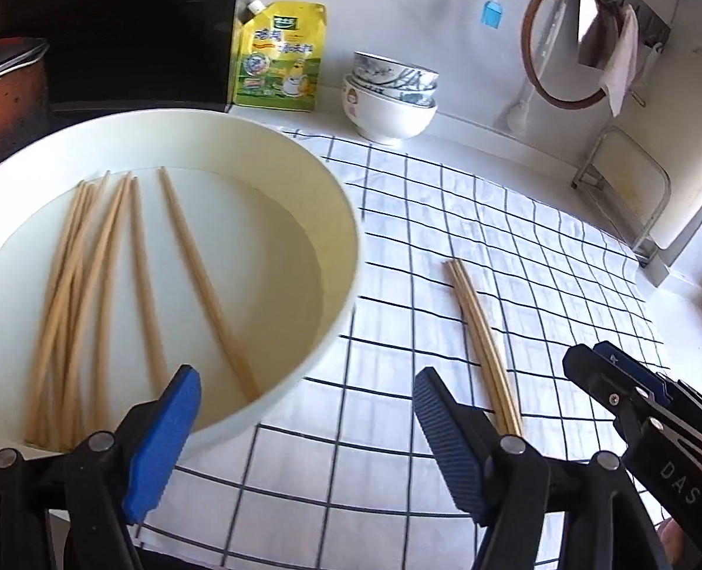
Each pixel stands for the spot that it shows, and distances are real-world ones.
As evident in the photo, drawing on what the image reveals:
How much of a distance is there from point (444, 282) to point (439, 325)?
52mm

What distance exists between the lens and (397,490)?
185 mm

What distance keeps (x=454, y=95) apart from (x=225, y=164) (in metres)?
0.424

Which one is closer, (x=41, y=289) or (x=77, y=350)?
(x=77, y=350)

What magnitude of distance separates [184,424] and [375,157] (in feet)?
1.289

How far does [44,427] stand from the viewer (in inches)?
4.91

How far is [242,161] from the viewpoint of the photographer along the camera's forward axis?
286mm

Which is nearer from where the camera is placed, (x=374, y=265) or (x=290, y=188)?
(x=290, y=188)

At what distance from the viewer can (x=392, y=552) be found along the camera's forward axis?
15.8 cm

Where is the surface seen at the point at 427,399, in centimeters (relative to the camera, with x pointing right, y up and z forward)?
(2.4, -3.5, 10.4)

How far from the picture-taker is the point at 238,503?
0.515ft

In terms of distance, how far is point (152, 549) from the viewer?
0.124 metres

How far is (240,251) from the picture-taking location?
0.807ft

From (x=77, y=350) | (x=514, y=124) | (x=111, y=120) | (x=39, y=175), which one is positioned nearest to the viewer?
(x=77, y=350)

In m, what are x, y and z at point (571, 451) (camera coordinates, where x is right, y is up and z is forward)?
(0.184, -0.133, 0.229)

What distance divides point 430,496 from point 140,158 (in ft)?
1.155

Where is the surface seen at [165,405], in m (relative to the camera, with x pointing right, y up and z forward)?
(-0.048, -0.032, 0.081)

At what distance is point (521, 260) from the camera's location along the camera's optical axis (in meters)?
0.378

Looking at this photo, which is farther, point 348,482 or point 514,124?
point 514,124

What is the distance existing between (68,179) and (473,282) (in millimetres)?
385

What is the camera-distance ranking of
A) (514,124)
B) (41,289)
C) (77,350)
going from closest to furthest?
(77,350)
(41,289)
(514,124)

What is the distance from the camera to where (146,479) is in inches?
2.45

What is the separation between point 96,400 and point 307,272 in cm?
16.0
